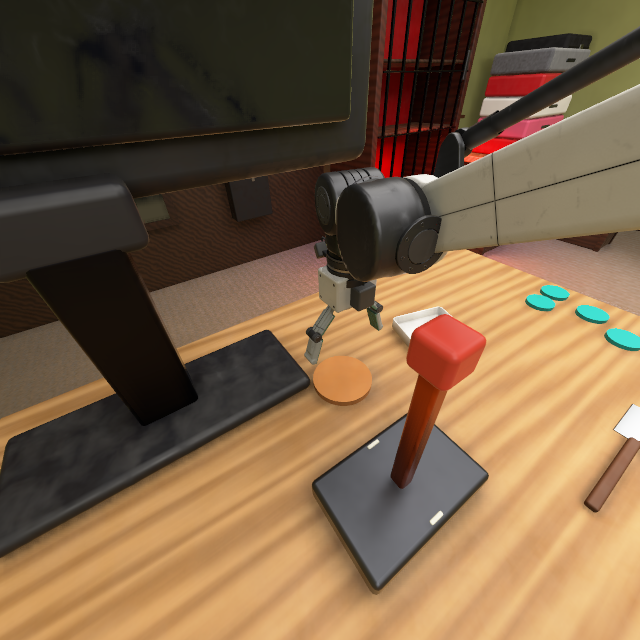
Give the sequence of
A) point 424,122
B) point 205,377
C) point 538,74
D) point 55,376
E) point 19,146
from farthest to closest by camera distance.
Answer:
point 424,122
point 538,74
point 55,376
point 205,377
point 19,146

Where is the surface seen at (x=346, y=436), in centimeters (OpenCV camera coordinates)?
(4.6, 20.3, 49.7)

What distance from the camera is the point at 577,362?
609mm

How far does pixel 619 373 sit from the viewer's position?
1.913ft

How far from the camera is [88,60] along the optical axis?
281mm

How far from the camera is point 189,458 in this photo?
1.560 feet

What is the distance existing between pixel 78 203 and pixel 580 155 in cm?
41.7

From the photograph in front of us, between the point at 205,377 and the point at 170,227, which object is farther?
the point at 170,227

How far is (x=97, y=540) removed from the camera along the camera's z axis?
391 millimetres

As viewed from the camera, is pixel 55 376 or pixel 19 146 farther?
pixel 55 376

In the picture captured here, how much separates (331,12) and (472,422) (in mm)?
655

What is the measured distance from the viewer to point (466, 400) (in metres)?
0.55

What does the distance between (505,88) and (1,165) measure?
2853mm

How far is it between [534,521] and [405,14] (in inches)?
121.59

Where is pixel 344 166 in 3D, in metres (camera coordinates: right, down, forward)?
(0.200, -1.251, 2.324)

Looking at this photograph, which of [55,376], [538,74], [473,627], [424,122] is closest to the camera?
[473,627]

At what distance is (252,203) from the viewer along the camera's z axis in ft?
7.50

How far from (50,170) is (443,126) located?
9.186 ft

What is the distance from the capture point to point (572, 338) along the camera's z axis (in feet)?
2.19

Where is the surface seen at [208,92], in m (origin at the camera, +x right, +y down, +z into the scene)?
(-0.135, -0.276, 0.346)

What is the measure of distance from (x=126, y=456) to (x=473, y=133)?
2.021 feet

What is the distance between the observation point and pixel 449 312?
0.76 m

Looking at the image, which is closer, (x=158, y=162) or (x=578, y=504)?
(x=158, y=162)
